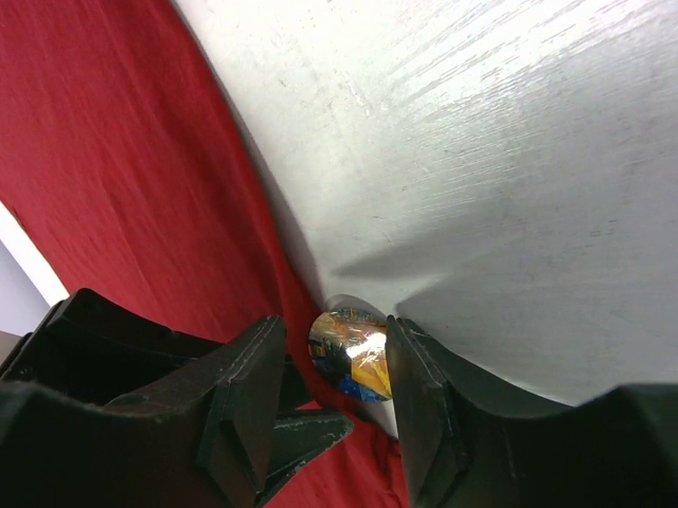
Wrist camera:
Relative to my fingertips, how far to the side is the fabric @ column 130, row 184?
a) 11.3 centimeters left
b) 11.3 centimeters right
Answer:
a
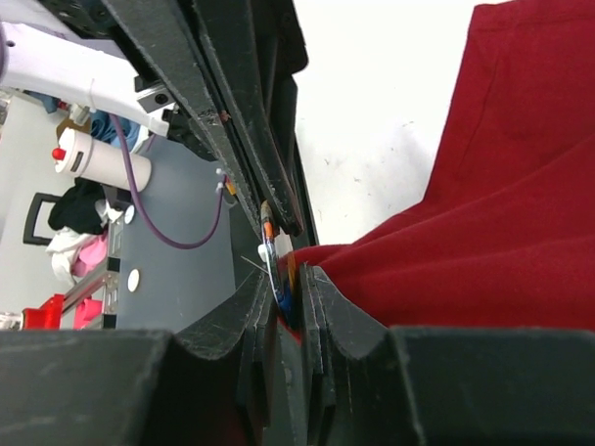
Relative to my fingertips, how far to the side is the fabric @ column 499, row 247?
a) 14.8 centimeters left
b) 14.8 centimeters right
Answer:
b
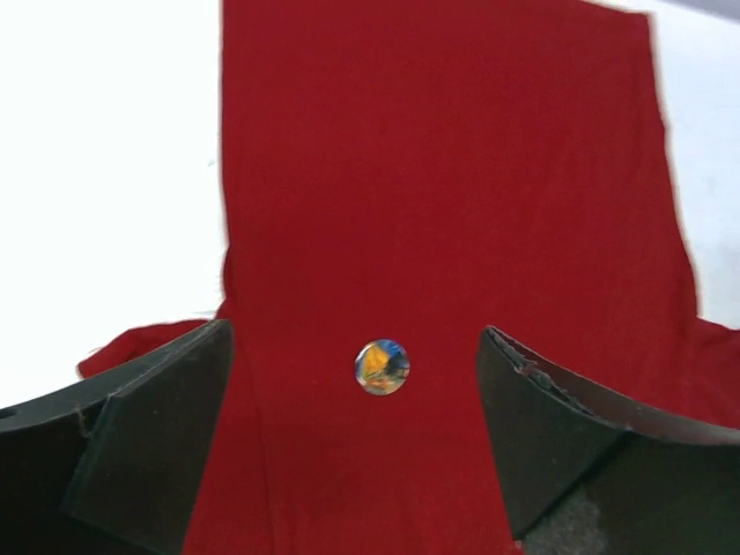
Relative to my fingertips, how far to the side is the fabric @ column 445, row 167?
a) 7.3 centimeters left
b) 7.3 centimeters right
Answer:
b
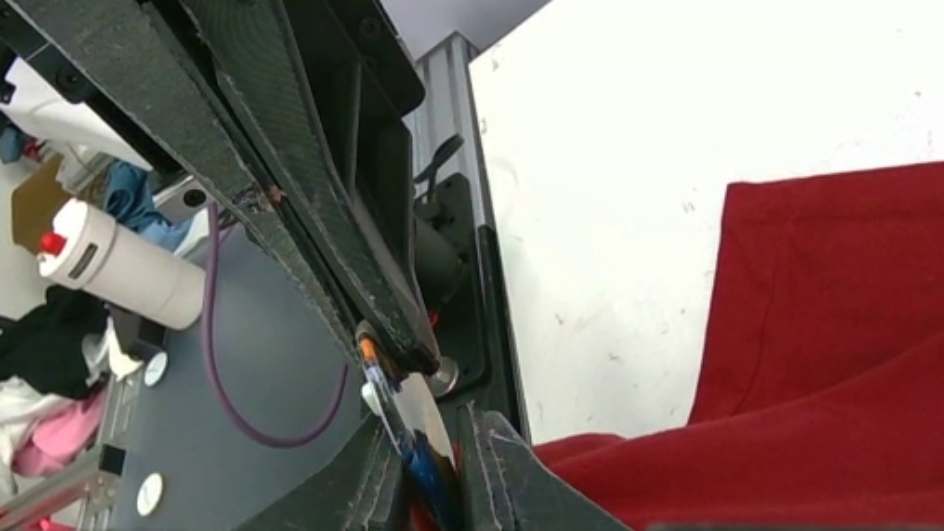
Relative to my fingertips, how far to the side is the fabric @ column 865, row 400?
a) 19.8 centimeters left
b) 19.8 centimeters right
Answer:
b
